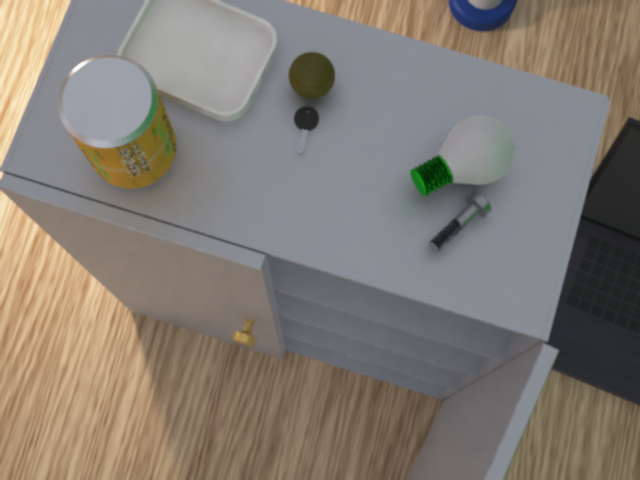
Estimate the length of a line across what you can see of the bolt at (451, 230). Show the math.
Actual span ≈ 5.9 cm
Edges: (433, 249), (484, 198)
Apparent span = √((484 − 433)² + (249 − 198)²) = 72 px
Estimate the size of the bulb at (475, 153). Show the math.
Actual span ≈ 7.1 cm
Edges: (440, 188), (504, 126)
Apparent span = √((504 − 440)² + (188 − 126)²) = 89 px
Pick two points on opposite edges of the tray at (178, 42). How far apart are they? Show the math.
Actual span ≈ 12.4 cm
Edges: (133, 23), (262, 79)
Apparent span = √((262 − 133)² + (79 − 23)²) = 141 px
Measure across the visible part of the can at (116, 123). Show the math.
Actual span ≈ 7.1 cm
Edges: (80, 148), (159, 95)
Apparent span = √((159 − 80)² + (148 − 95)²) = 95 px
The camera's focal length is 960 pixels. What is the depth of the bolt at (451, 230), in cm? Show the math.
Depth = focal length × actual span ÷ apparent span = 960 × 5.9 ÷ 72 = 78.7 cm
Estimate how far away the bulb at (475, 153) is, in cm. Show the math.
Depth = focal length × actual span ÷ apparent span = 960 × 7.1 ÷ 89 = 76.6 cm
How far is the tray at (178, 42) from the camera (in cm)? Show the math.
Depth = focal length × actual span ÷ apparent span = 960 × 12.4 ÷ 141 = 84.4 cm
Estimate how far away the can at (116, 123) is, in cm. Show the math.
Depth = focal length × actual span ÷ apparent span = 960 × 7.1 ÷ 95 = 71.7 cm
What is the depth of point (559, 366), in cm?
137.5
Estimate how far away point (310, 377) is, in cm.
138.0
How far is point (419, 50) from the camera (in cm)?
83.7
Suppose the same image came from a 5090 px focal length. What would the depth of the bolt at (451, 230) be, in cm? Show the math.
Depth = focal length × actual span ÷ apparent span = 5090 × 5.9 ÷ 72 = 417.1 cm
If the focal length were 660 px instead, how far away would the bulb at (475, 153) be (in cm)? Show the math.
Depth = focal length × actual span ÷ apparent span = 660 × 7.1 ÷ 89 = 52.7 cm
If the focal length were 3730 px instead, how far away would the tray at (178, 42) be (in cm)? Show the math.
Depth = focal length × actual span ÷ apparent span = 3730 × 12.4 ÷ 141 = 328.0 cm
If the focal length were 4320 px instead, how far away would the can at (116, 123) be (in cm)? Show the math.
Depth = focal length × actual span ÷ apparent span = 4320 × 7.1 ÷ 95 = 322.9 cm
